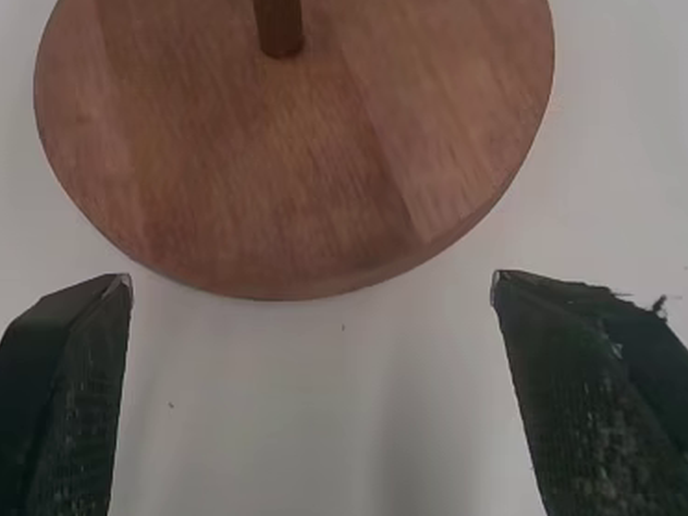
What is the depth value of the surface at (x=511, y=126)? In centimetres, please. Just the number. 17.6
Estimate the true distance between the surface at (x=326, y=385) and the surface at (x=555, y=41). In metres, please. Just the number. 0.110
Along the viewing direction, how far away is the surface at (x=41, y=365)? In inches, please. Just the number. 2.8
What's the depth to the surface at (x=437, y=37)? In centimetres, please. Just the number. 18.6
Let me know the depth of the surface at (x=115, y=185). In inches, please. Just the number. 6.9
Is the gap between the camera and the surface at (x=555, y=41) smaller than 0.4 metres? yes
